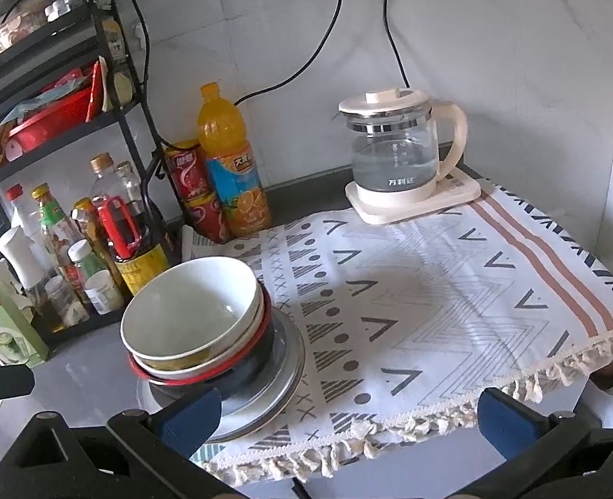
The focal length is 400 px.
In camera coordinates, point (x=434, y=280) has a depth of 0.501 m.
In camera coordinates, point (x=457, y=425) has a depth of 0.353 m.
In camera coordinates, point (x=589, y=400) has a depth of 0.686 m.
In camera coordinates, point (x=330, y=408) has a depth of 0.381 m.
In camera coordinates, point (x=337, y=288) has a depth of 0.535 m.
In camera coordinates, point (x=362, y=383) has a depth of 0.398 m.
